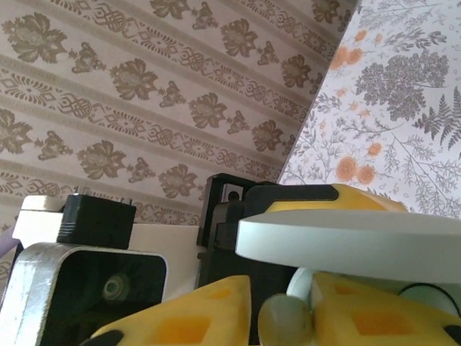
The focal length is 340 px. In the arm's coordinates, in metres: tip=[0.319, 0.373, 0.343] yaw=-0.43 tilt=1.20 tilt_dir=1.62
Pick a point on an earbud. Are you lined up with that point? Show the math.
Earbud: pixel (286, 328)
Going straight down, the gripper lands at: (282, 290)
Offset right in the image ≈ 0.005 m
Offset up in the image ≈ -0.010 m
Image right, in the arm's axes = (cos(yaw), sin(yaw)) = (cos(-0.43), sin(-0.43)) = (0.909, -0.417)
Image up, in the arm's axes = (-sin(yaw), cos(yaw)) = (0.417, 0.909)
Move = offset right × image right + offset up × image up = 0.005 × (0.909, -0.417) + (-0.010) × (0.417, 0.909) = (0.000, -0.011) m
Target = tip + move = (0.319, 0.373) + (0.000, -0.011) = (0.319, 0.362) m
Distance to move = √(0.000² + (-0.011)²) = 0.011 m
Lined up (within 0.02 m)? 0.011 < 0.02, so yes
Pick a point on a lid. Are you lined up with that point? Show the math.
Lid: pixel (372, 248)
Going straight down, the gripper lands at: (282, 290)
Offset right in the image ≈ 0.041 m
Offset up in the image ≈ -0.001 m
Image right, in the arm's axes = (cos(yaw), sin(yaw)) = (cos(-0.43), sin(-0.43)) = (0.909, -0.417)
Image up, in the arm's axes = (-sin(yaw), cos(yaw)) = (0.417, 0.909)
Move = offset right × image right + offset up × image up = 0.041 × (0.909, -0.417) + (-0.001) × (0.417, 0.909) = (0.037, -0.018) m
Target = tip + move = (0.319, 0.373) + (0.037, -0.018) = (0.356, 0.355) m
Distance to move = √(0.037² + (-0.018)²) = 0.041 m
Lined up (within 0.02 m)? 0.041 ≥ 0.02, so no
